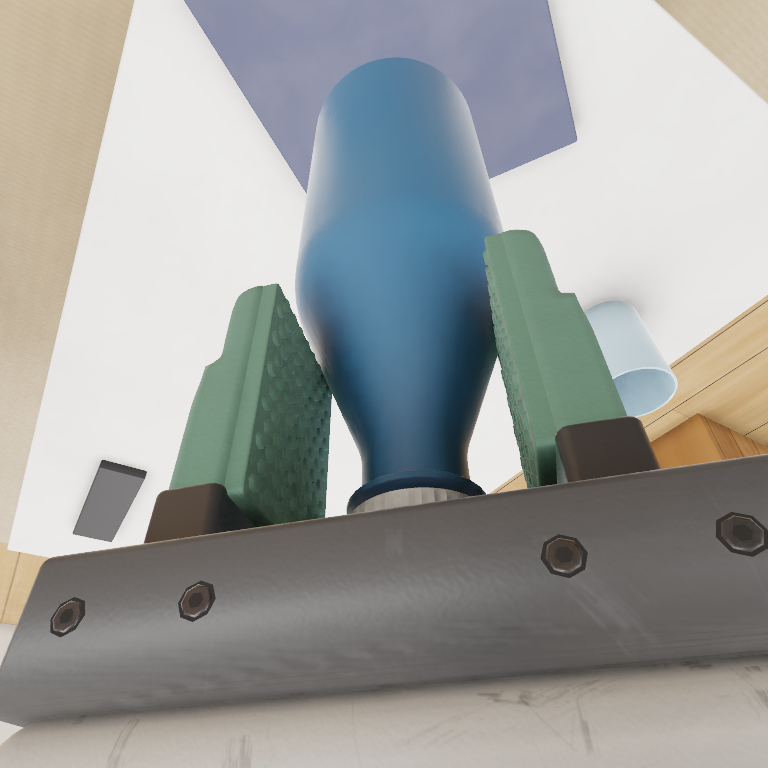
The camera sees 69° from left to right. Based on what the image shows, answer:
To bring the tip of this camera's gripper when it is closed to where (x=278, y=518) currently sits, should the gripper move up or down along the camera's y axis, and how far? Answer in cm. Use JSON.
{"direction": "down", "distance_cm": 3.7}

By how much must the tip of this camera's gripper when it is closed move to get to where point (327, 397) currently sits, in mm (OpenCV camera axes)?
(-17, 17, 9)

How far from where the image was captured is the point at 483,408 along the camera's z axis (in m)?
0.629

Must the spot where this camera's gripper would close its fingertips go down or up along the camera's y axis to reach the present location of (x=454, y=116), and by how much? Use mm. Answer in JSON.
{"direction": "up", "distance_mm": 69}

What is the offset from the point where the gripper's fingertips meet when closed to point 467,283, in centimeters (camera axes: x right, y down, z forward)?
(1.6, -0.9, -0.4)

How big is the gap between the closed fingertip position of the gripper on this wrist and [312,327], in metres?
0.022

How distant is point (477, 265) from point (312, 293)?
1.57 inches

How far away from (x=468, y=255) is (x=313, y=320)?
4.0 centimetres

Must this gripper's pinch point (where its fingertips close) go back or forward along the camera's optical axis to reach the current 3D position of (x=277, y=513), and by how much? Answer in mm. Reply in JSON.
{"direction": "back", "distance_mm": 35}

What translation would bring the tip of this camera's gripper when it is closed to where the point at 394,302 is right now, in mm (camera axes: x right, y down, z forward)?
(-1, -4, -10)

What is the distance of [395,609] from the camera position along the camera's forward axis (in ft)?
0.200

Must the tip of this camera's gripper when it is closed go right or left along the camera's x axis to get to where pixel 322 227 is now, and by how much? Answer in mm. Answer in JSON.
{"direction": "left", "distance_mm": 18}

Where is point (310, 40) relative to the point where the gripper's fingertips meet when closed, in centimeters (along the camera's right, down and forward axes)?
(-4.8, -19.3, 20.7)

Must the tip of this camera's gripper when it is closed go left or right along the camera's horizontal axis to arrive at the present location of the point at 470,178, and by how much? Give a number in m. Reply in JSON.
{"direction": "right", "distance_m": 0.020}

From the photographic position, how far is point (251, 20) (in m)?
0.329

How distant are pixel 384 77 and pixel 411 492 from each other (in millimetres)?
144

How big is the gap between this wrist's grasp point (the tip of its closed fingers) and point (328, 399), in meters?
0.027

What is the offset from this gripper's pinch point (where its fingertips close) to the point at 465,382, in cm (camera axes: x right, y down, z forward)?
(1.4, 1.4, -1.2)

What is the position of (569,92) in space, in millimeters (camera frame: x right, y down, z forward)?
(125, -197, 377)

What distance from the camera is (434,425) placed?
111mm
